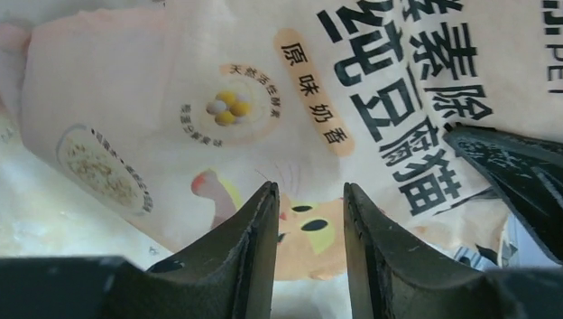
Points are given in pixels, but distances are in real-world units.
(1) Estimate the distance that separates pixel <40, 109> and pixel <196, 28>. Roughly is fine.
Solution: 108 mm
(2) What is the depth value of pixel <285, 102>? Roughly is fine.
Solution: 149 mm
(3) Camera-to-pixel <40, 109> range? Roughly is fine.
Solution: 193 mm
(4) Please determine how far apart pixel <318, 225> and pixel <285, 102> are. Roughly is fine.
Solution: 71 mm
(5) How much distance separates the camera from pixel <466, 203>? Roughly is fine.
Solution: 169 mm
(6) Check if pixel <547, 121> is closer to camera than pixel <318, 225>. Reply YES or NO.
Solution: YES
